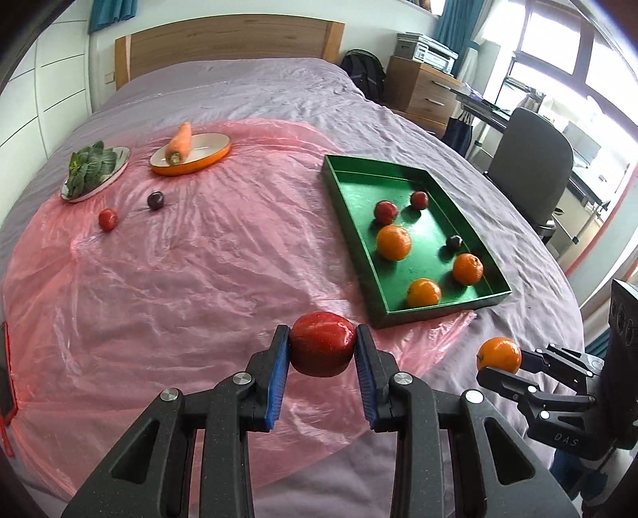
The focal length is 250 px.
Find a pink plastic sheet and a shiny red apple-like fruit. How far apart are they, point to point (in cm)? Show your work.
Pink plastic sheet: pixel (171, 299), depth ≈ 21.5 cm
Shiny red apple-like fruit: pixel (322, 337), depth ≈ 10.4 cm
Gap across the image ≈ 15.2 cm
Depth gap = 21.5 - 10.4 = 11.1 cm
Straight-line distance = sqrt(gap across the image^2 + depth gap^2) = sqrt(15.2^2 + 11.1^2) = 18.8 cm
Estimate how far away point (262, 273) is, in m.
0.248
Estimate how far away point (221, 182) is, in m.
0.339
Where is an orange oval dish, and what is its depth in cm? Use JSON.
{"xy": [211, 148], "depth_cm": 41.4}
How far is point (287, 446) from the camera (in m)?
0.150
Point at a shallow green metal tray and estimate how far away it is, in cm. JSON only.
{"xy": [357, 182], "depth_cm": 40.4}
